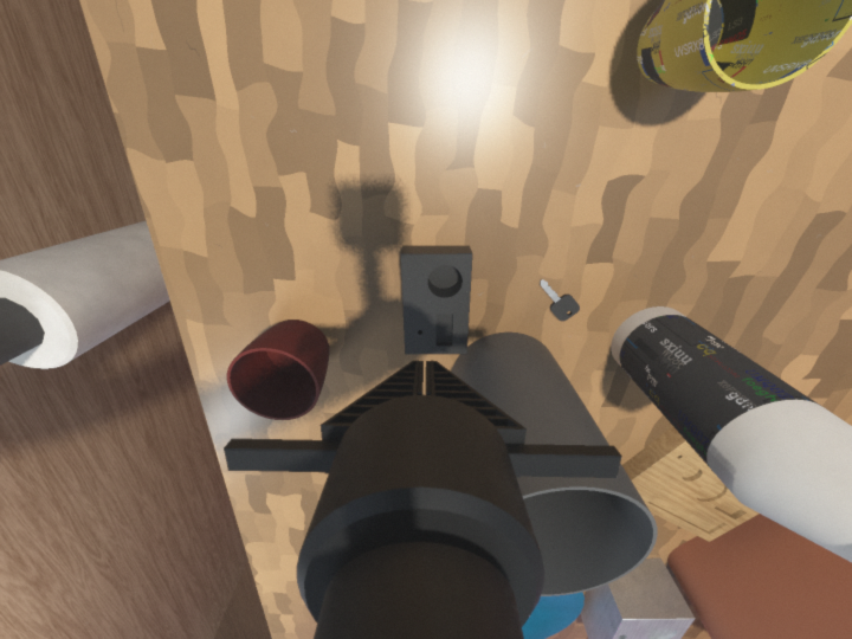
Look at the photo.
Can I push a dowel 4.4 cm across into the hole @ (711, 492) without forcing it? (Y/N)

N

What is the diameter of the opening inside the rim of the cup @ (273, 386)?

6.2 cm

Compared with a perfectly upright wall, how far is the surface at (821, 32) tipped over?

3 deg

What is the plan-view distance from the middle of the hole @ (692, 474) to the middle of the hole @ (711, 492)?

4.1 cm

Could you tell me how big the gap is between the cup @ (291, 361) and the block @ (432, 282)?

6.4 cm

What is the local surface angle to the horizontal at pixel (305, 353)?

88 deg

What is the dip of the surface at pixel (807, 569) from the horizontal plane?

90 deg

